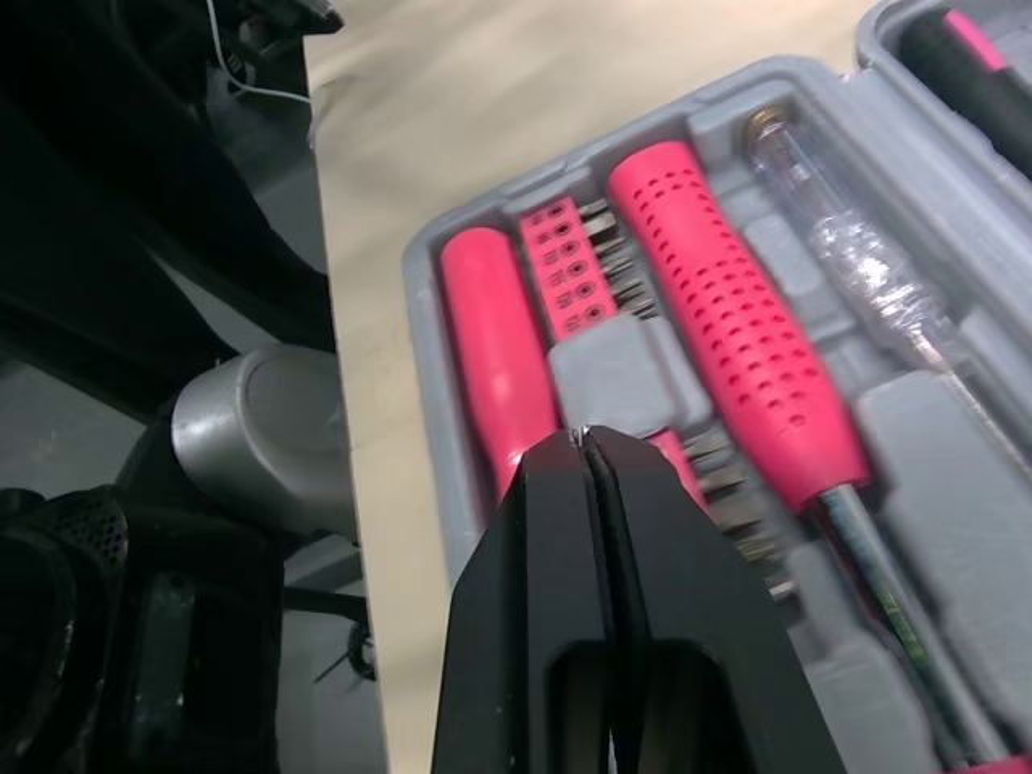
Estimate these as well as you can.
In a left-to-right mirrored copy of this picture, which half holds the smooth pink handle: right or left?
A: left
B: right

A

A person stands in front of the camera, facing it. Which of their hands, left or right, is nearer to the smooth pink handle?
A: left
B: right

A

